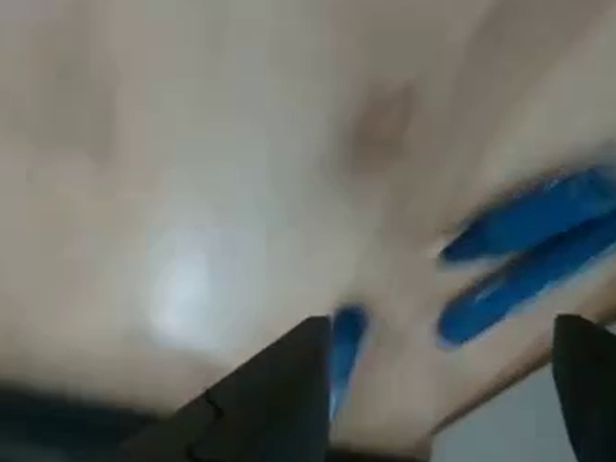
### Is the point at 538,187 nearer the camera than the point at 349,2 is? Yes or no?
No.

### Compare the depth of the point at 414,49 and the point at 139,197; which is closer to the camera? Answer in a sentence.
The point at 414,49 is the nearer one.

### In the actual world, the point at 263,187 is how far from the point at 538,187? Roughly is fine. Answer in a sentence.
My estimate is 49mm.

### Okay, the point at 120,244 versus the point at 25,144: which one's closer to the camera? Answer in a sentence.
The point at 25,144 is nearer the lens.

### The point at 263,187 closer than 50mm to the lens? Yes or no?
No.

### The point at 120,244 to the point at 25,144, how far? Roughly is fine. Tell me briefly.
Roughly 30mm.

